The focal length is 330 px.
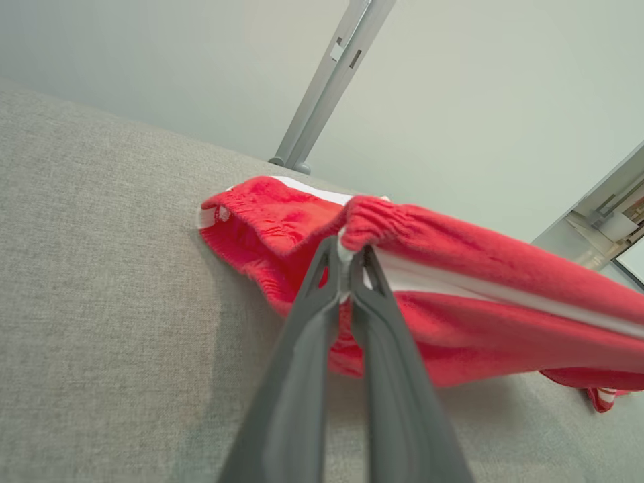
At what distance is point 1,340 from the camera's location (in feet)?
0.46

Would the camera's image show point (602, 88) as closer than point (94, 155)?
No

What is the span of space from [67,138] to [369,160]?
0.64m

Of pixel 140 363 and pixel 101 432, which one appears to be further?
pixel 140 363

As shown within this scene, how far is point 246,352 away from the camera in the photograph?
194 millimetres

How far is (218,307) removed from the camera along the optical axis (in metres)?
0.20

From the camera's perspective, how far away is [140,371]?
0.16m

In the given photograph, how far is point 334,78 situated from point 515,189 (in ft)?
2.33

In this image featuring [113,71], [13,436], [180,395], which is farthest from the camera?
[113,71]

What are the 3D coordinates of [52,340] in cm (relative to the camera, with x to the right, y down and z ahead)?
(-12.5, 4.6, 15.1)

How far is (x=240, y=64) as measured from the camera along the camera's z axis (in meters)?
0.56

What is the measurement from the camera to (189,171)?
0.29 metres

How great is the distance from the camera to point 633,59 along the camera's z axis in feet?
2.51

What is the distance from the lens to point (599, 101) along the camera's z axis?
83.3cm

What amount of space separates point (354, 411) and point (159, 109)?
0.60 metres

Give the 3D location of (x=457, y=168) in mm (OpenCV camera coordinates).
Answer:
(372, -202, 877)

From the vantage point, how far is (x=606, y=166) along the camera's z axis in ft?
3.38

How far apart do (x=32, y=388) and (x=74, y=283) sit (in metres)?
0.06

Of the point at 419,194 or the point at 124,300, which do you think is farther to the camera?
the point at 419,194

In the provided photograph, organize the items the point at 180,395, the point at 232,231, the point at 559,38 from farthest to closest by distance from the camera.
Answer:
the point at 559,38 → the point at 232,231 → the point at 180,395

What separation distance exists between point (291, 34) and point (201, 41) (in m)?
0.15

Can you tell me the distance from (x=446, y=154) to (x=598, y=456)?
689 mm

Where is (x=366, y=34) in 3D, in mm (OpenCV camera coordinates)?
(83, -386, 588)
